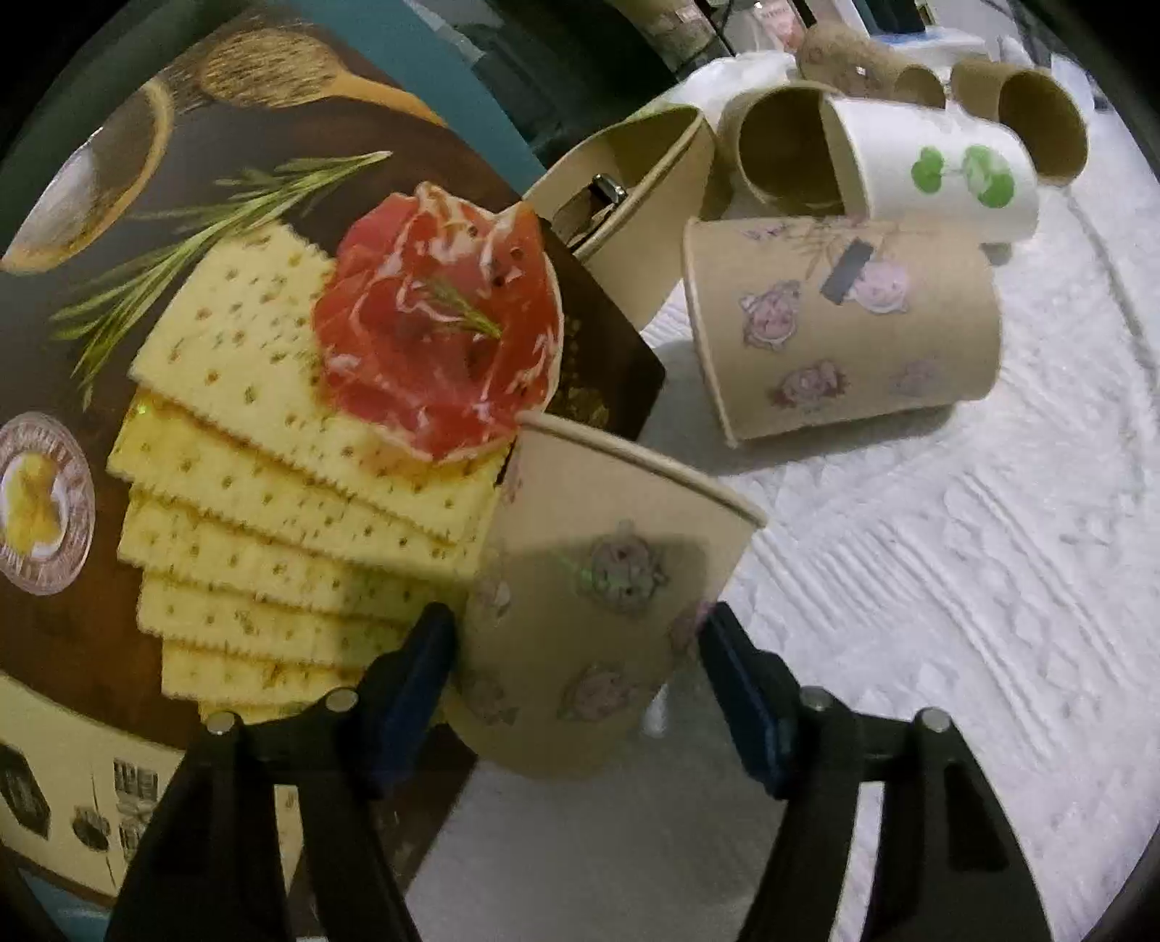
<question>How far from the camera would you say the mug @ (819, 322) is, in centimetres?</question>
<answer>10 cm</answer>
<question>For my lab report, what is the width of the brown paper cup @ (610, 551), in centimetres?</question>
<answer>5 cm</answer>
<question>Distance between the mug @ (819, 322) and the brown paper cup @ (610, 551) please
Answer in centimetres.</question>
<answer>8 cm</answer>
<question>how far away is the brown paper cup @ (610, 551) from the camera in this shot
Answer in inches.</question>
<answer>4 in</answer>
